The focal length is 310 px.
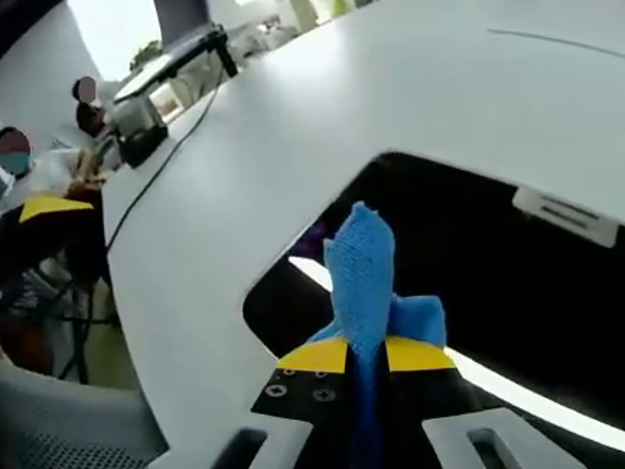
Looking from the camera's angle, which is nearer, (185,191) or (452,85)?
(452,85)

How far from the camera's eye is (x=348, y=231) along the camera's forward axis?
0.12m

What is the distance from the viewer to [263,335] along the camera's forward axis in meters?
0.16

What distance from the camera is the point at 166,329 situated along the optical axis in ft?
0.66

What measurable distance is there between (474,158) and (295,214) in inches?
5.30

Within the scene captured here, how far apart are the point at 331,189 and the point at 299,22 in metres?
4.43

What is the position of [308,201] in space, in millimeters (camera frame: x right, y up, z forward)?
(-3, 24, 224)

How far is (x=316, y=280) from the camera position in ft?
0.57

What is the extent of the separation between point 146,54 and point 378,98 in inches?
102.08

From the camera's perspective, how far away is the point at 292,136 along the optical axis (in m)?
0.30

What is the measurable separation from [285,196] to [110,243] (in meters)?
0.25

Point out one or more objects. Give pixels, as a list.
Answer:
- mirror [550, 282]

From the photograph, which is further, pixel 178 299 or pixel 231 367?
pixel 178 299

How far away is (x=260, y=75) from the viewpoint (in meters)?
0.50

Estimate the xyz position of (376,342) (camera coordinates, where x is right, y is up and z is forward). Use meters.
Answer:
(0.021, -0.038, 0.100)

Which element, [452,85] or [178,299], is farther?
[452,85]

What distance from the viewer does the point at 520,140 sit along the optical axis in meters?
0.18

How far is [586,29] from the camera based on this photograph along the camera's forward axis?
24.0 cm
